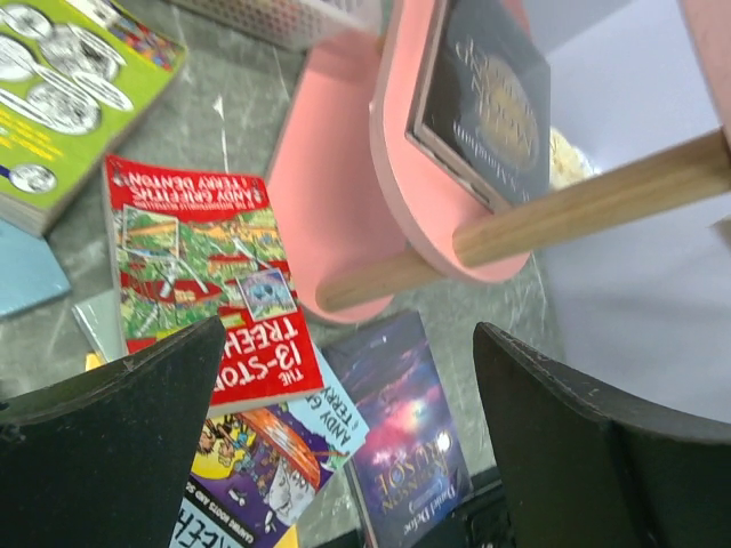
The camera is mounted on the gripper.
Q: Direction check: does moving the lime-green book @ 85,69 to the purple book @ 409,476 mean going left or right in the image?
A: Right
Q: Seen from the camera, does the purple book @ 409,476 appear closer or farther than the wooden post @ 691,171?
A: Farther
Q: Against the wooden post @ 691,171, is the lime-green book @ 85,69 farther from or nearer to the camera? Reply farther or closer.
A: Farther
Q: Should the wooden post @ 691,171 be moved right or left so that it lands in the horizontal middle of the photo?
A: Left
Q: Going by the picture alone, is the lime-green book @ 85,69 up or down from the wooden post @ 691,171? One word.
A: Up
